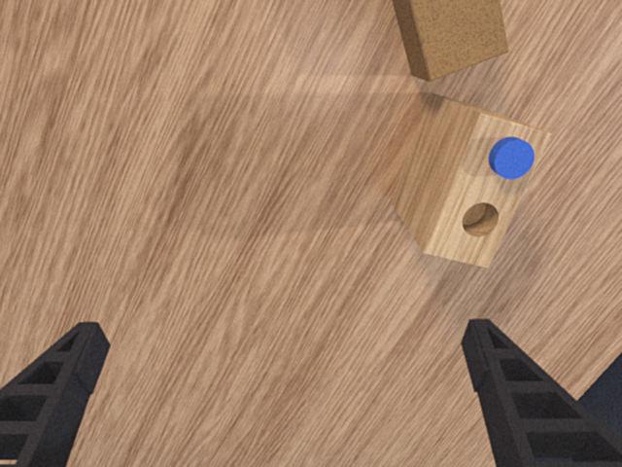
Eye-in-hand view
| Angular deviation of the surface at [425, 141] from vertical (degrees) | 0 |
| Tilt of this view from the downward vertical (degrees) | 24 |
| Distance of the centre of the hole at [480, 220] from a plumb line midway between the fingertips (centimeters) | 9 |
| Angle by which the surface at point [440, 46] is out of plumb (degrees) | 90 |
